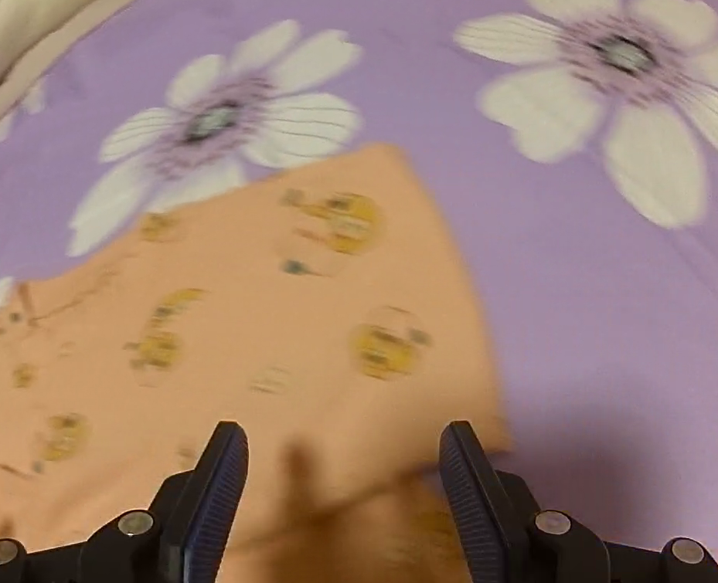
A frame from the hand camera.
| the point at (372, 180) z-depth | 225 millimetres. |
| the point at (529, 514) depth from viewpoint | 77 millimetres. |
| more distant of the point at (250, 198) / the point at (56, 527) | The point at (250, 198). |
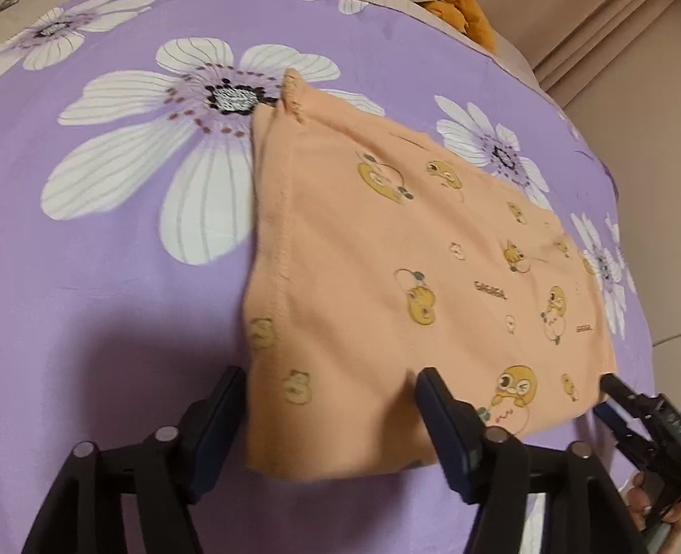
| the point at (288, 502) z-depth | 93 millimetres. |
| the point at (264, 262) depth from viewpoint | 125 millimetres. |
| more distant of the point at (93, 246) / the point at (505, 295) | The point at (505, 295). |
